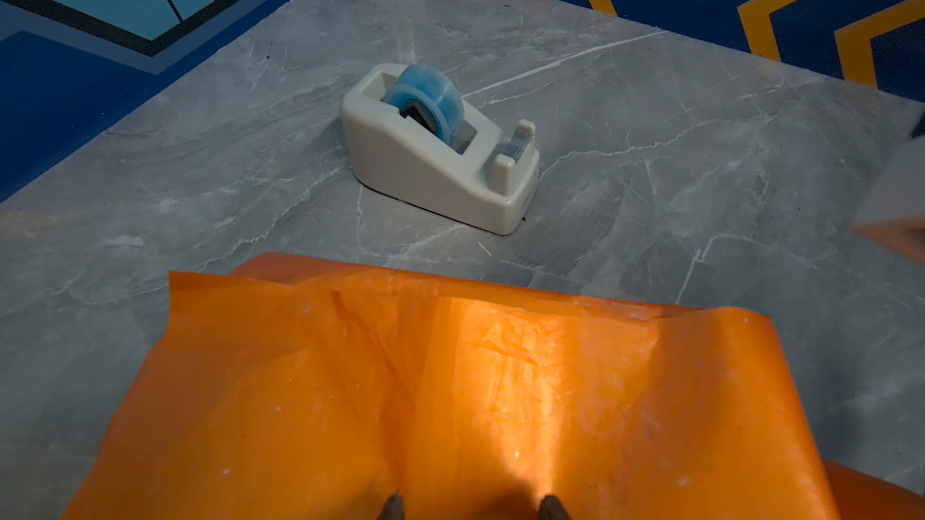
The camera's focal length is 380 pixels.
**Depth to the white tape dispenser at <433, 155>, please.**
211 mm

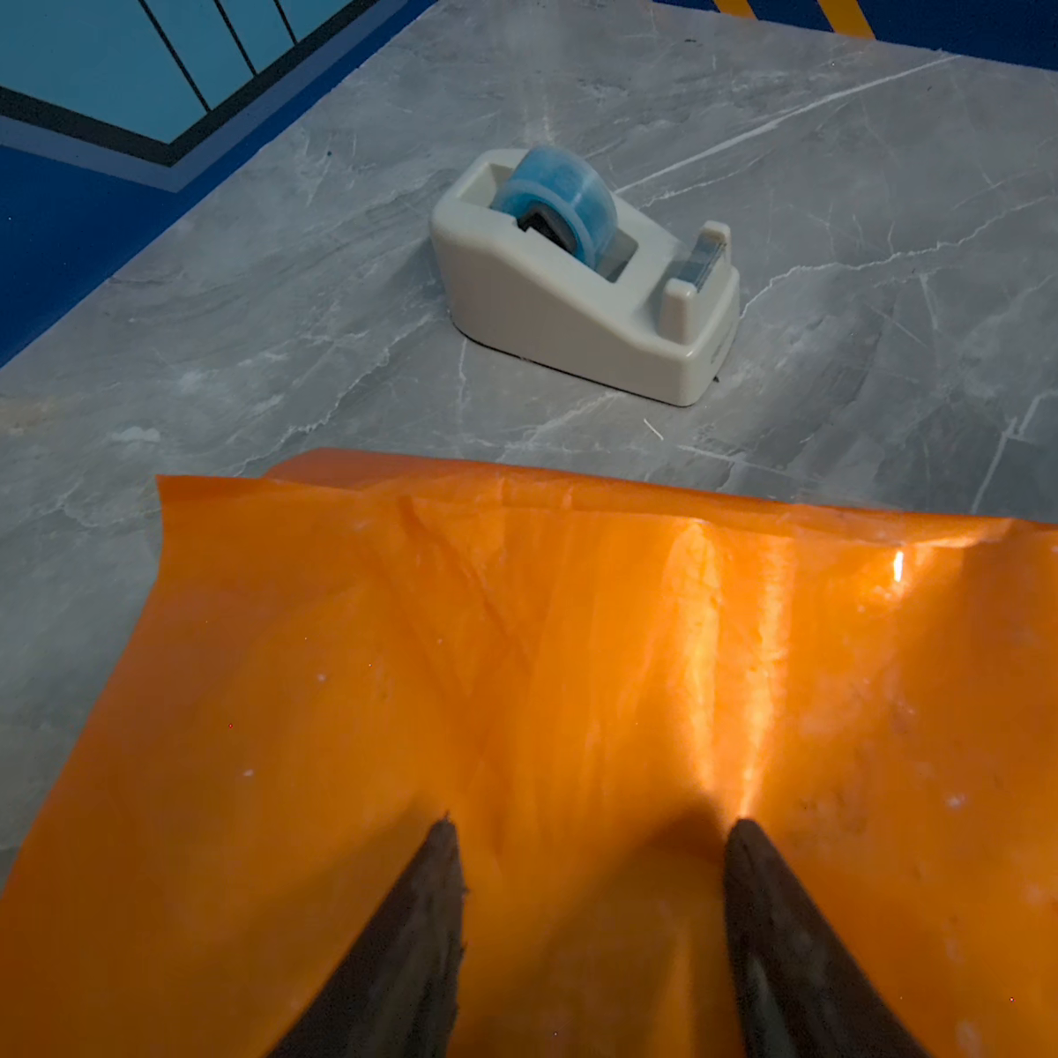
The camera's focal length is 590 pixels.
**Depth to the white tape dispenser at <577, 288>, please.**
214 mm

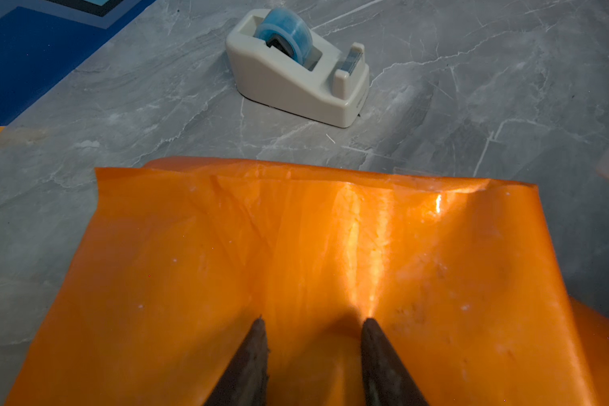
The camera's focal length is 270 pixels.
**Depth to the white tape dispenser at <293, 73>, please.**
210 mm

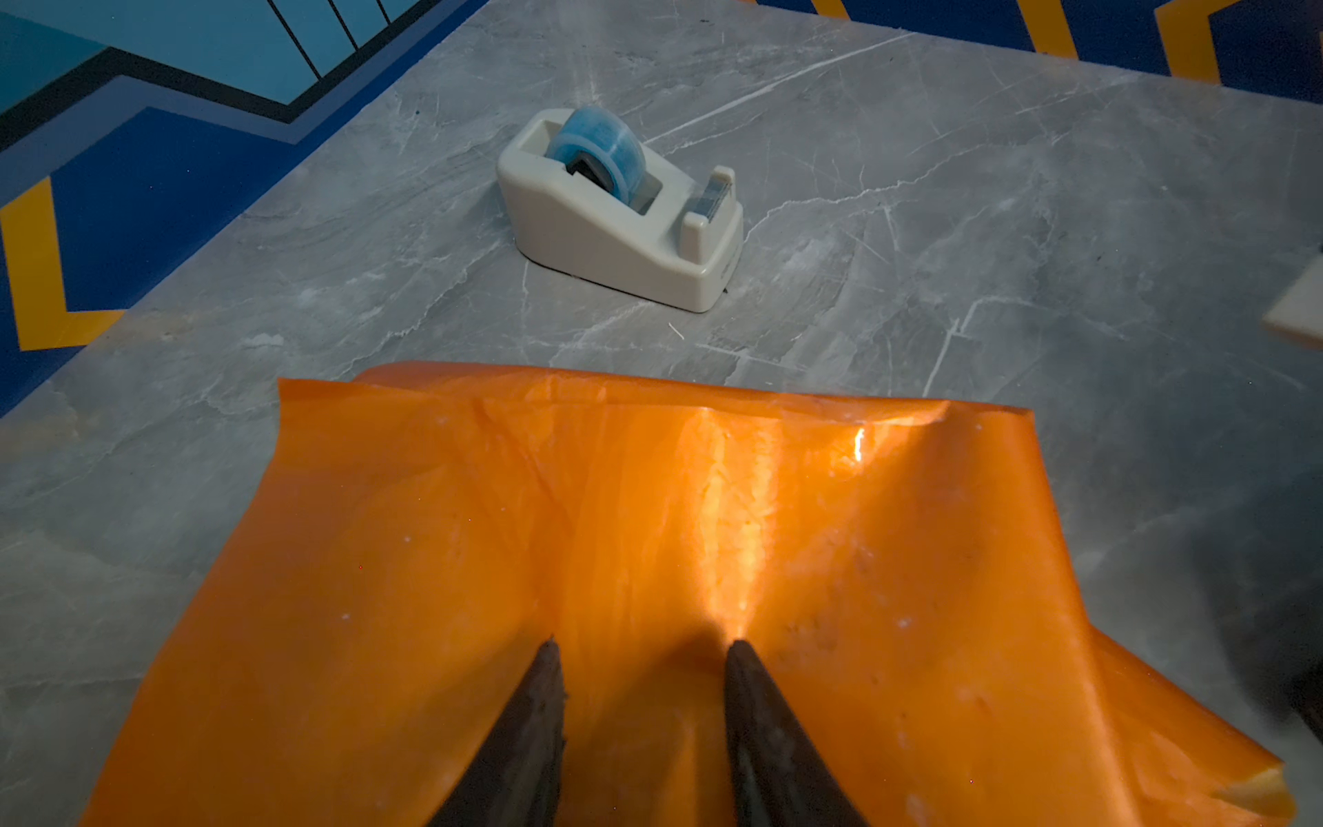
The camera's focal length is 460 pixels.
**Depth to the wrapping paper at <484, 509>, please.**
114 mm

